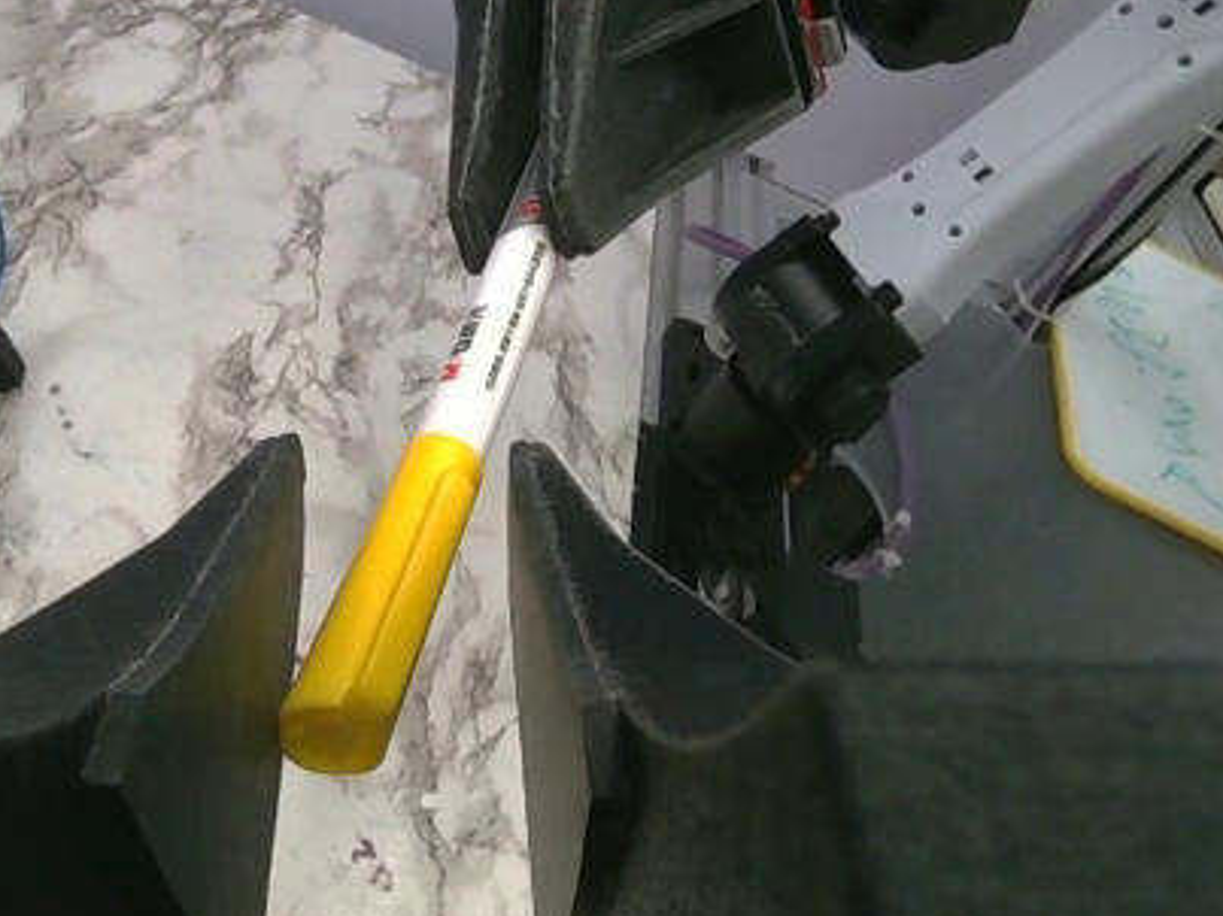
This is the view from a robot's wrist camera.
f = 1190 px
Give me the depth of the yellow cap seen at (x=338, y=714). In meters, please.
0.122 meters
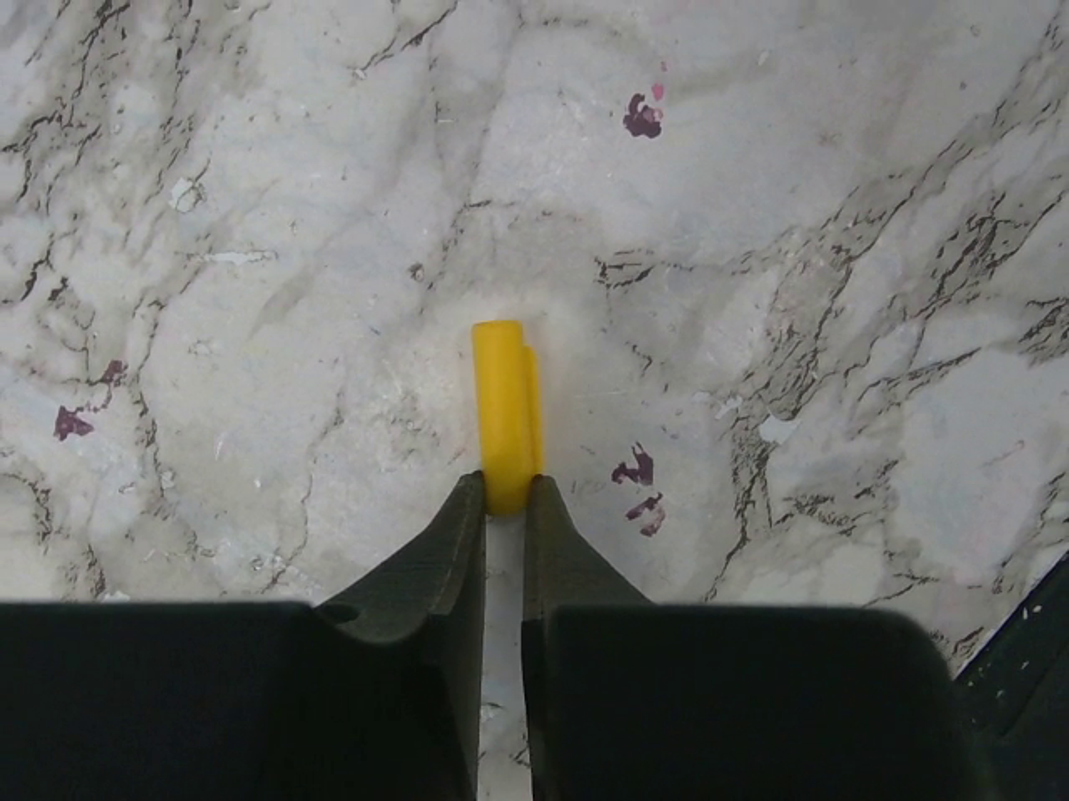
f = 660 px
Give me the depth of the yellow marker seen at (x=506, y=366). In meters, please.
0.136 meters
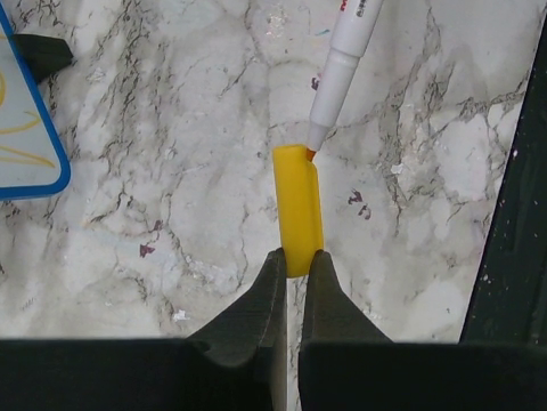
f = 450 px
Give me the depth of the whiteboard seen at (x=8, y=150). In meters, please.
0.226 meters
